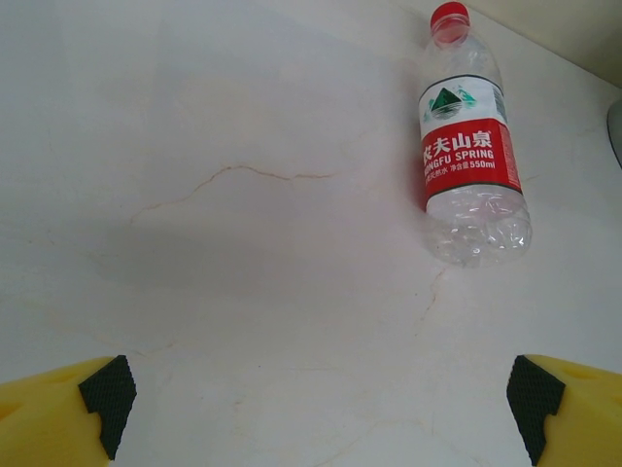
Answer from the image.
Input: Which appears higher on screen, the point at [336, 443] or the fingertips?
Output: the fingertips
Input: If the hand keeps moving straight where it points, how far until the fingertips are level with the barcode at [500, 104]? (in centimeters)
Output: 21.7
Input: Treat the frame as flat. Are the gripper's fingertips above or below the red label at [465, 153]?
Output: below
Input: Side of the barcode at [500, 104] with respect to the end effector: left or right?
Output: right
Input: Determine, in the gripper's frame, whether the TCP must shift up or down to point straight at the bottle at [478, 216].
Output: down
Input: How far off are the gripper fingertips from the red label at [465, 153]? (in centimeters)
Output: 20.4
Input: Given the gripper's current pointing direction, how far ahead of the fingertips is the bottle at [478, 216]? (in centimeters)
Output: 15.0
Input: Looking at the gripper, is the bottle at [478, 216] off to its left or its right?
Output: right
